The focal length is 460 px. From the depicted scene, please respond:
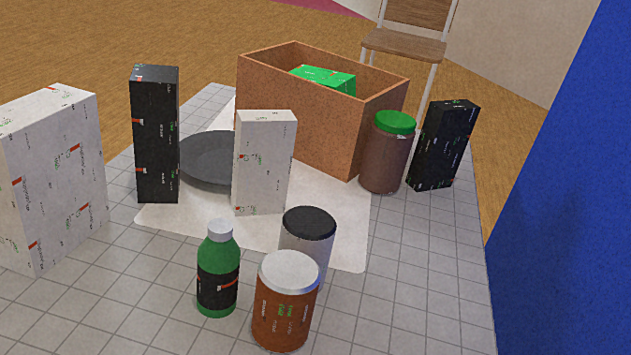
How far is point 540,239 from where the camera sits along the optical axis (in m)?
0.96

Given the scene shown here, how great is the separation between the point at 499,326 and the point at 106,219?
864 mm

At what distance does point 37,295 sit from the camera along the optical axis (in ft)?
1.86

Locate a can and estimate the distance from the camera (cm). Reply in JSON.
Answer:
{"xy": [285, 300], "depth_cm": 50.3}

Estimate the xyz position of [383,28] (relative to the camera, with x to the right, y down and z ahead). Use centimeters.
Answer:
(40.4, -88.9, 283.4)

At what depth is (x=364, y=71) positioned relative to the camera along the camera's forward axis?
1.02 meters

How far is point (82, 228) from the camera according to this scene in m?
0.65

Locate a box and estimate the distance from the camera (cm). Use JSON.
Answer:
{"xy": [38, 175], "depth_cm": 54.6}

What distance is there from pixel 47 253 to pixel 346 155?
1.748 ft

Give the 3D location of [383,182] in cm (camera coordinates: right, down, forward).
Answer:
(12.8, 0.9, 88.0)

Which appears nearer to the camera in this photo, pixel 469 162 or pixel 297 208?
pixel 297 208

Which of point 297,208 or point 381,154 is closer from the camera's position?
point 297,208

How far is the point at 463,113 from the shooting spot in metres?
0.87

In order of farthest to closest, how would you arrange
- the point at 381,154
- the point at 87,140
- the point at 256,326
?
the point at 381,154, the point at 87,140, the point at 256,326

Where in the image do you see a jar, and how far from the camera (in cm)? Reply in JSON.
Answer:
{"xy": [387, 152], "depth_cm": 84.8}

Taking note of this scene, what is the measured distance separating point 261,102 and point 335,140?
0.19 metres

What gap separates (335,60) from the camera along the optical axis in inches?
41.47

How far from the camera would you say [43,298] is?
56.6 centimetres

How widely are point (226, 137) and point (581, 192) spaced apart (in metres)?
0.68

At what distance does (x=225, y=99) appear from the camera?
1.18 meters
